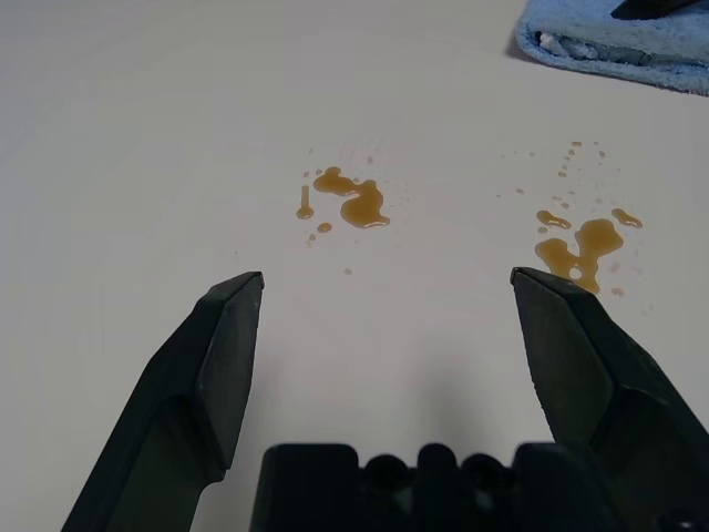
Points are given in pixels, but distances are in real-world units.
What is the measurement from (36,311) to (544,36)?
402 mm

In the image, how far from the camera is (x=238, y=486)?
0.151 m

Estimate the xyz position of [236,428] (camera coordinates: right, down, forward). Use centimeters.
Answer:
(-2.6, 3.5, 9.4)

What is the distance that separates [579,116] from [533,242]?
148mm

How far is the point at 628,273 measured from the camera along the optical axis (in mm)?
216

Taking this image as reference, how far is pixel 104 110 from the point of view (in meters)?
0.334

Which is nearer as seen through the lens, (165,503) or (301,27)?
(165,503)

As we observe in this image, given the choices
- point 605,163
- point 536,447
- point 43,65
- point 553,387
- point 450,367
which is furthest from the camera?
point 43,65

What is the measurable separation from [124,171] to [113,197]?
0.090ft

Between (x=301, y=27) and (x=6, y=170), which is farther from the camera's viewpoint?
(x=301, y=27)

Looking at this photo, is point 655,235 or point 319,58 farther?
point 319,58

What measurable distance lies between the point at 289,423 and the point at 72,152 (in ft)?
0.827

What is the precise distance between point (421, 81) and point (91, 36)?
340 millimetres

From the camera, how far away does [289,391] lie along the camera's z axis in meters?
0.175

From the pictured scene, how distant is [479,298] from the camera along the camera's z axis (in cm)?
20.7

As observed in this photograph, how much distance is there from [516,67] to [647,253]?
0.225m

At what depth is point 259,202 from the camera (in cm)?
25.7

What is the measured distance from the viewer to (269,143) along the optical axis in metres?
0.300

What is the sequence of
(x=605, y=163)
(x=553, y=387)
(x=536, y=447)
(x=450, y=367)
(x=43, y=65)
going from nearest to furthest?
(x=536, y=447), (x=553, y=387), (x=450, y=367), (x=605, y=163), (x=43, y=65)

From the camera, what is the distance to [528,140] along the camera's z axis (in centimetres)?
29.9

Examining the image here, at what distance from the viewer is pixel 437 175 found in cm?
27.3

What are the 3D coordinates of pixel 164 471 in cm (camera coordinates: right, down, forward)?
(-3.2, 3.5, 7.3)

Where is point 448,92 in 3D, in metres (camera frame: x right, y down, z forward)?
(0.074, -0.139, 0.349)
